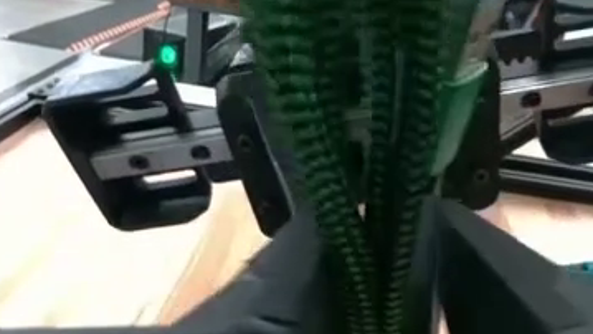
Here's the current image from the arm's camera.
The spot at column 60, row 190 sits 514 mm from the camera.
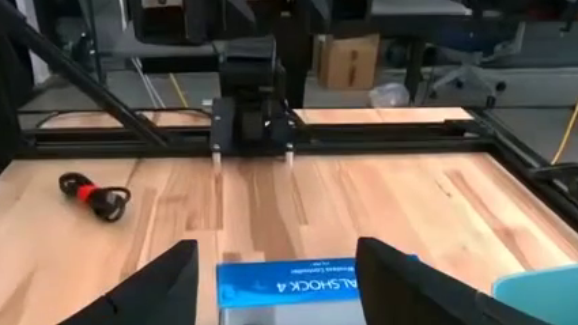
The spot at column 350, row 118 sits 785 mm from the camera.
